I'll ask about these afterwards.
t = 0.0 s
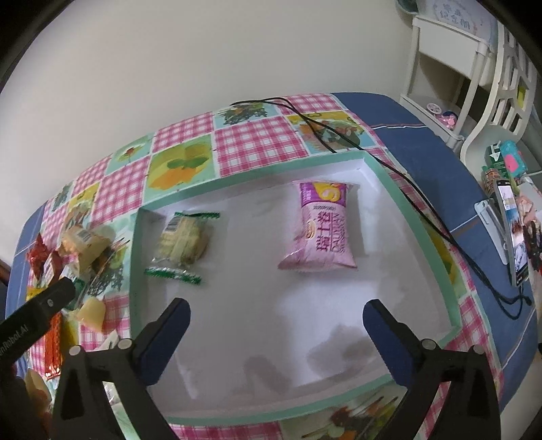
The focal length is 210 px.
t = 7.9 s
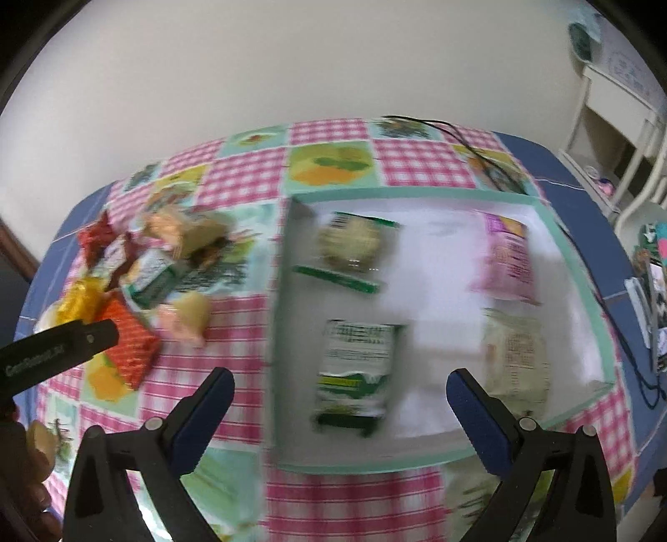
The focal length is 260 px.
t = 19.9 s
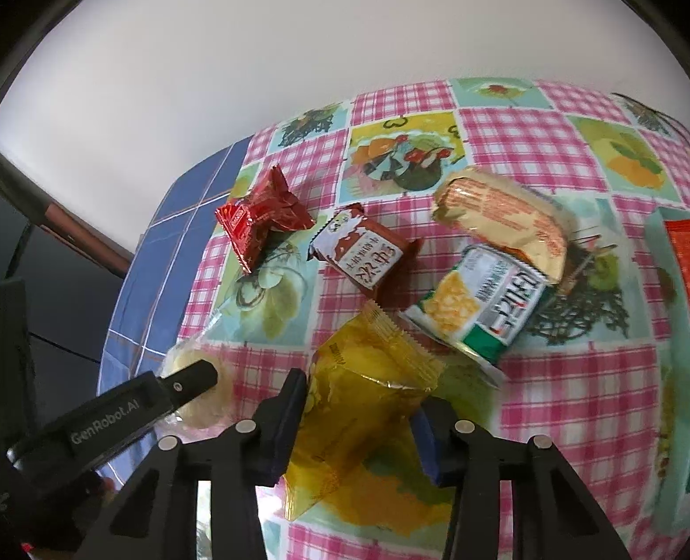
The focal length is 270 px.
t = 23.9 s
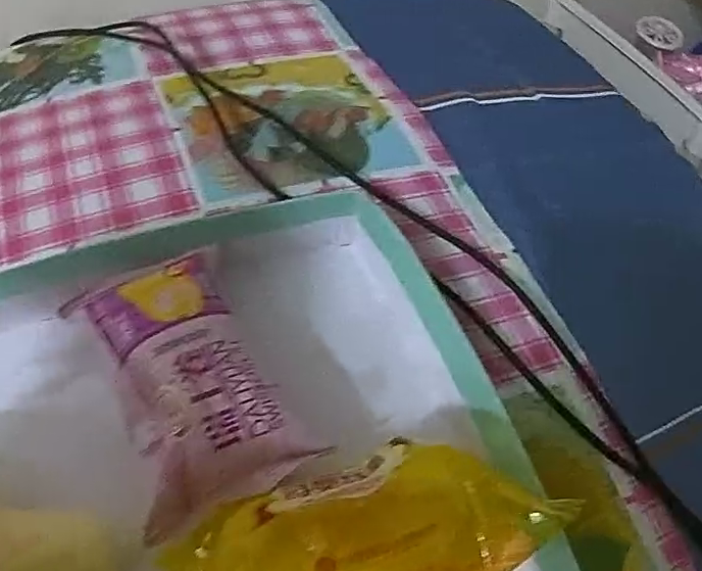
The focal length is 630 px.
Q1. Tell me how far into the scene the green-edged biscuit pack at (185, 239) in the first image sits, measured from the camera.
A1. The camera is separated from the green-edged biscuit pack at (185, 239) in the first image by 19.0 centimetres.

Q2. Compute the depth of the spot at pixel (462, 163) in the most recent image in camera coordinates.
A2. From the lens, the spot at pixel (462, 163) in the most recent image is about 32.8 centimetres away.

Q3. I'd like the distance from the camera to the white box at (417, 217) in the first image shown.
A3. The z-distance from the camera to the white box at (417, 217) in the first image shown is 17.4 centimetres.

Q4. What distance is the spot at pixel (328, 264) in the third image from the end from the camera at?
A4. Seen from the camera, the spot at pixel (328, 264) in the third image from the end lies at a depth of 21.5 centimetres.

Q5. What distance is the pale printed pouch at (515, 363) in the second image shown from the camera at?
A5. Along the camera's viewing axis, the pale printed pouch at (515, 363) in the second image shown is 14.7 centimetres out.

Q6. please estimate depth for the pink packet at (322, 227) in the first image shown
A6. From the look of it, the pink packet at (322, 227) in the first image shown is 16.6 centimetres from the camera.

